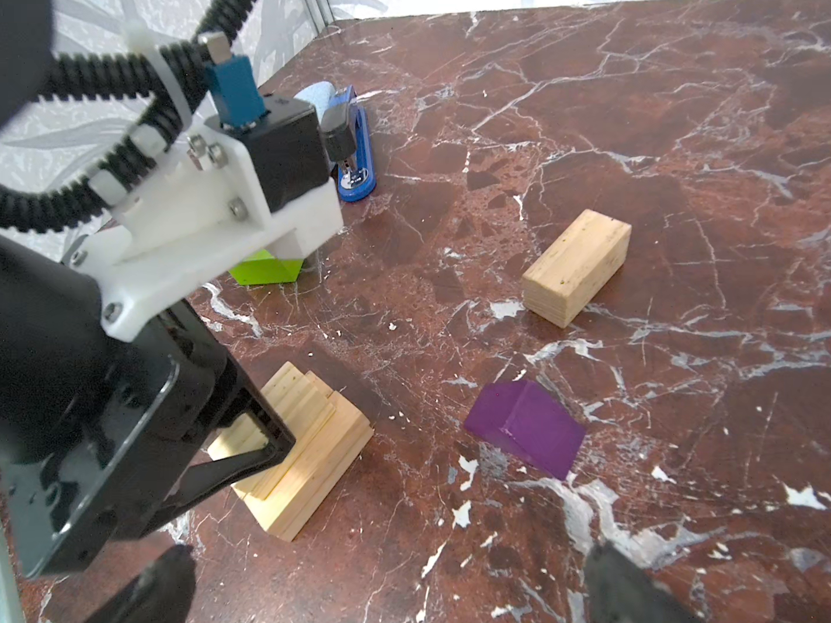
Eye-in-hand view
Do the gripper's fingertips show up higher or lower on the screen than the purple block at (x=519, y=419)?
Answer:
lower
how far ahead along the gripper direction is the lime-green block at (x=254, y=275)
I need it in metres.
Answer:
about 0.275 metres
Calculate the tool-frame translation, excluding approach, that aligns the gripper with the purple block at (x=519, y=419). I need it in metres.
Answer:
0.067 metres right; 0.032 metres down
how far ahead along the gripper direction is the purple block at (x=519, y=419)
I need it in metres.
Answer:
about 0.093 metres
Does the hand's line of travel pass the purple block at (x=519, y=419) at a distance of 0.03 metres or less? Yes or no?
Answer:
no
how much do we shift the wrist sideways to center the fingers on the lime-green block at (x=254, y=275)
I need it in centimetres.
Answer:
11.2 centimetres left
